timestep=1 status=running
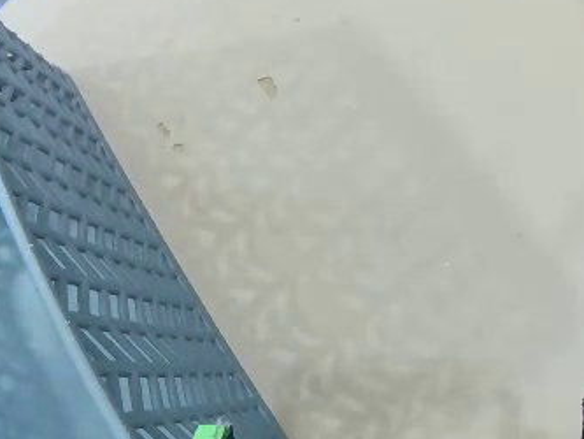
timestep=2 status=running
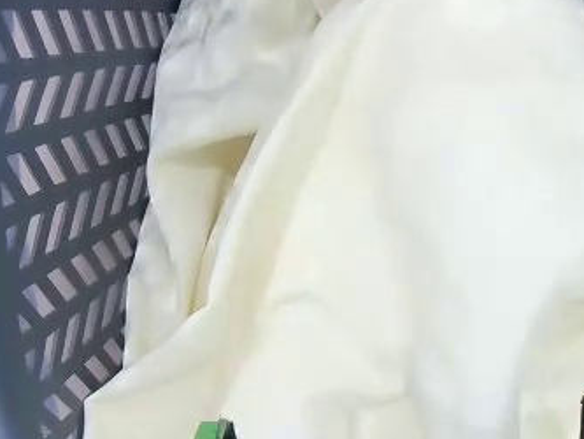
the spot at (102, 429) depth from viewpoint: 190 millimetres
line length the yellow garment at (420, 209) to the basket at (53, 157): 103 millimetres
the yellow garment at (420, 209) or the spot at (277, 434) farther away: the spot at (277, 434)
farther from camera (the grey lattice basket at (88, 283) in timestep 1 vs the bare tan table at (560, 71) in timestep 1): the bare tan table
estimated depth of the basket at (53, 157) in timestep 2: 174 millimetres
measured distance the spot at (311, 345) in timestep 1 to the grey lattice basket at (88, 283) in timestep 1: 109 millimetres
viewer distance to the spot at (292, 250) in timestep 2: 170 millimetres
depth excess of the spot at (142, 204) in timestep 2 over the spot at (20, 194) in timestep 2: 67 millimetres
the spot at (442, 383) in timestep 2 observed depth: 151 millimetres
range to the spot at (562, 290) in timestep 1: 247 millimetres
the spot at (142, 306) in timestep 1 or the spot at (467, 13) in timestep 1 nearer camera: the spot at (142, 306) in timestep 1
